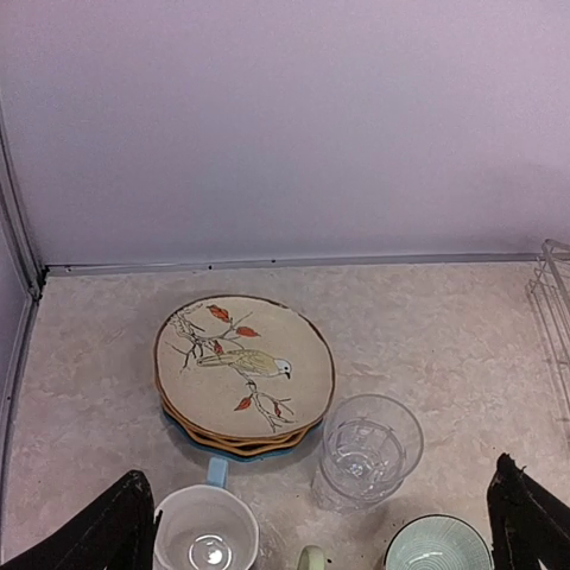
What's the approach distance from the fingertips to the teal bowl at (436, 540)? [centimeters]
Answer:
14 centimeters.
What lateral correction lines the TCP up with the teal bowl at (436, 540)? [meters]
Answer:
0.12 meters right.
